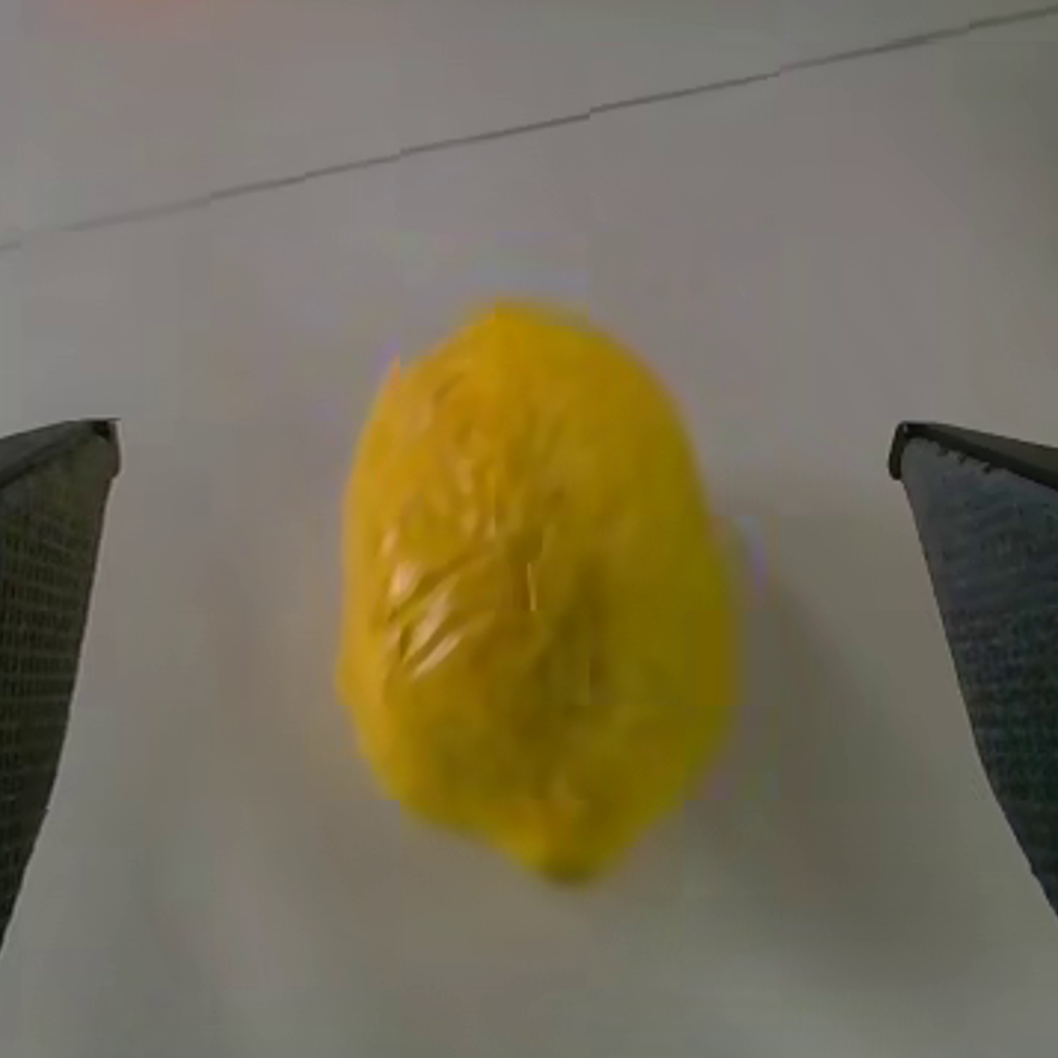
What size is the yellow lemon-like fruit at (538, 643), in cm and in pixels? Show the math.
Physical size ≈ 7.0 cm
Edge pixels: (530, 865), (552, 311)
Size in the image = √((552 − 530)² + (865 − 311)²) = 554 px
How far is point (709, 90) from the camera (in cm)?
26.1
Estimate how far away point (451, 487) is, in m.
0.138
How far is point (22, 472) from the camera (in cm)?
8.3
